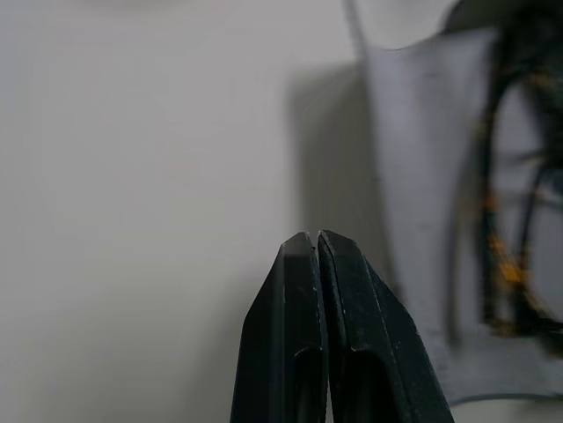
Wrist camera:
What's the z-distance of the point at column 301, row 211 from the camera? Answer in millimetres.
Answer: Around 140 millimetres
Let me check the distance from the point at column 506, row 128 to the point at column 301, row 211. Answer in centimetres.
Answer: Around 8.4 centimetres
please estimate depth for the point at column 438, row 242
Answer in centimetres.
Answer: Around 11.9 centimetres
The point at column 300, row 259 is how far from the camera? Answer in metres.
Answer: Around 0.077 metres
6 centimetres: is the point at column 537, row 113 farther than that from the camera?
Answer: Yes
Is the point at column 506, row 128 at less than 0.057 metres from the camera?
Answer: No
